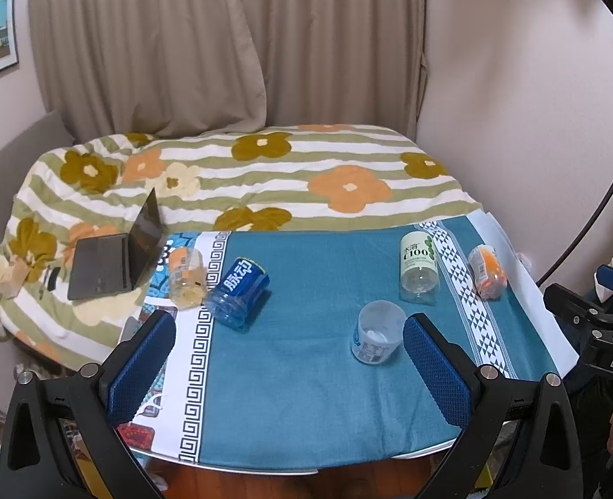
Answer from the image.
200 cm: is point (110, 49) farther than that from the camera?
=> No.
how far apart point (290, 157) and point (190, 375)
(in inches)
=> 36.2 in.
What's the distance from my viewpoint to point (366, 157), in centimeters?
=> 108.8 cm.
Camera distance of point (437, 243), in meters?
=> 0.503 m.
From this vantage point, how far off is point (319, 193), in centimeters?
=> 91.5 cm.
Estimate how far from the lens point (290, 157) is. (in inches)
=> 41.4 in.
